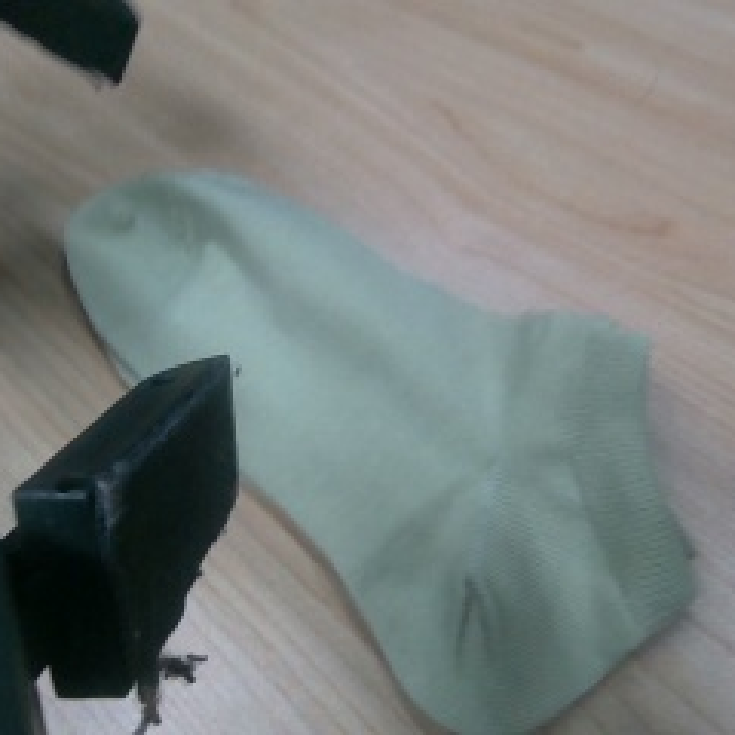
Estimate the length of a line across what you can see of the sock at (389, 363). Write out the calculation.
True span ≈ 16.9 cm
Edge pixels: (226, 178), (638, 644)
Span in the image = √((638 - 226)² + (644 - 178)²) = 622 px
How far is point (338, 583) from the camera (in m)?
0.16
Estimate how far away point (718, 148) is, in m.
0.22
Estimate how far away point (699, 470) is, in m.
0.17
